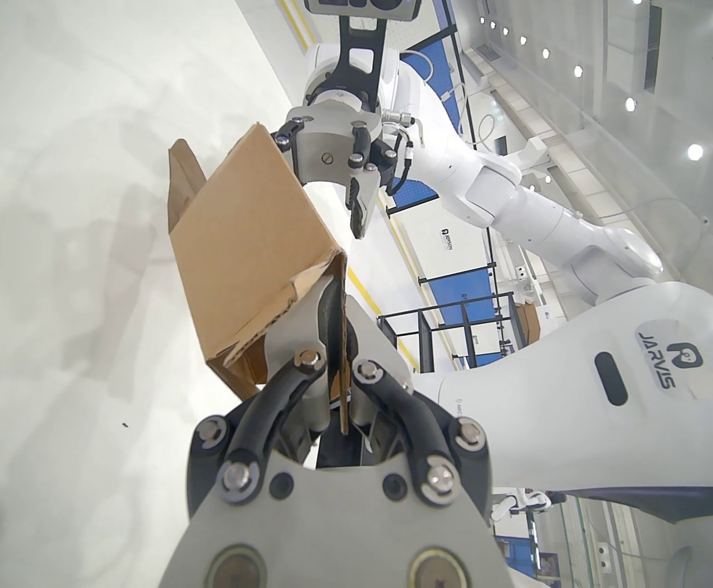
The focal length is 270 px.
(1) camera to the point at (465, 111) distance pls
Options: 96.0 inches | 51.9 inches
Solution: 96.0 inches
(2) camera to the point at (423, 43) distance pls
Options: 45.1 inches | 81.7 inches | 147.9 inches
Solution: 81.7 inches
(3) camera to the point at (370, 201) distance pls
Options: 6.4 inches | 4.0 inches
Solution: 6.4 inches
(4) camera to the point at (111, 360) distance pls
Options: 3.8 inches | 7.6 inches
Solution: 7.6 inches
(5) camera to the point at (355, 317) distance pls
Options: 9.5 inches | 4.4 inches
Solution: 4.4 inches
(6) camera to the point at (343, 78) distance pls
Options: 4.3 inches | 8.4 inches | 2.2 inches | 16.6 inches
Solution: 8.4 inches
